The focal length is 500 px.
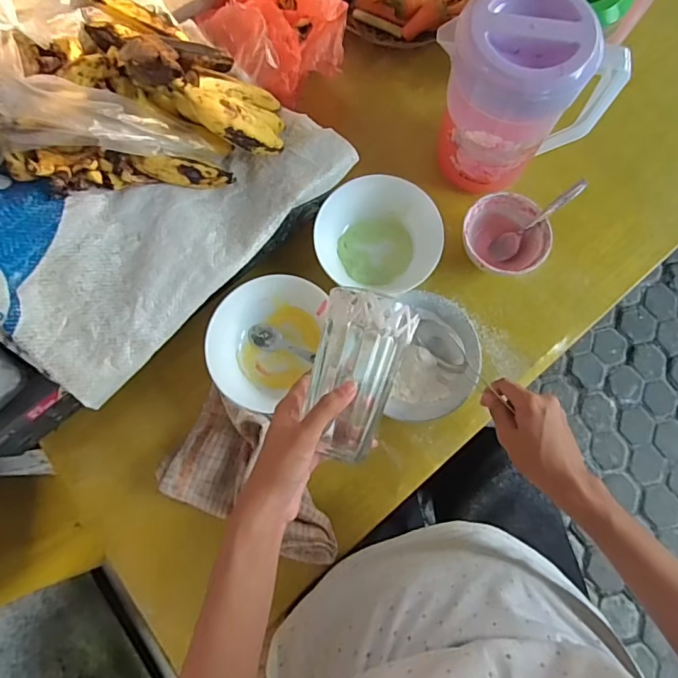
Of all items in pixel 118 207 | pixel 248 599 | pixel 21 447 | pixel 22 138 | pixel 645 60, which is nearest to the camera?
pixel 248 599

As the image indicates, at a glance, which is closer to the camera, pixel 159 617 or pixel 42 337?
pixel 42 337

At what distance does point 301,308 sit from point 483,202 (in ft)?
0.797

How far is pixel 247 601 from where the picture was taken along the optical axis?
1.213 feet

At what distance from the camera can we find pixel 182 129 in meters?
0.454

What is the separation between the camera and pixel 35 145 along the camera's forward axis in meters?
0.435

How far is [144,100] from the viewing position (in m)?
0.449

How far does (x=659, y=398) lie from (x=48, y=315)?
1.397 m

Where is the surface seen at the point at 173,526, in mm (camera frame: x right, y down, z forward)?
(-176, 195, 586)

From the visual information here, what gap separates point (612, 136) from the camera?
608mm

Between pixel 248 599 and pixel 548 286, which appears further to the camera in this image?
pixel 548 286

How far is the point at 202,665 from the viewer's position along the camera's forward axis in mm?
354

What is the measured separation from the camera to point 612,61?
0.424 metres

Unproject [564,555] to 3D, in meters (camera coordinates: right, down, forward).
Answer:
(0.267, 0.248, 0.617)

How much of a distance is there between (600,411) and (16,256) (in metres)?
1.304

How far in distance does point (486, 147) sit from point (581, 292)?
0.218m

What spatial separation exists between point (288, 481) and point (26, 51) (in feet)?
1.410

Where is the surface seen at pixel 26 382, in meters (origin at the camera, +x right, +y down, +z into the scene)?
(-0.296, 0.036, 0.507)

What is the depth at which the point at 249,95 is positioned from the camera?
503mm

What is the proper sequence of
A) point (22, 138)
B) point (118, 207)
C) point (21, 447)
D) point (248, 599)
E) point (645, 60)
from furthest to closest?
1. point (645, 60)
2. point (21, 447)
3. point (118, 207)
4. point (22, 138)
5. point (248, 599)

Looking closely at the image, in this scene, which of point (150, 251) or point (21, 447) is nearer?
point (150, 251)

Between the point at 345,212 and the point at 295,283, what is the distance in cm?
10.2

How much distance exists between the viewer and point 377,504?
556 millimetres
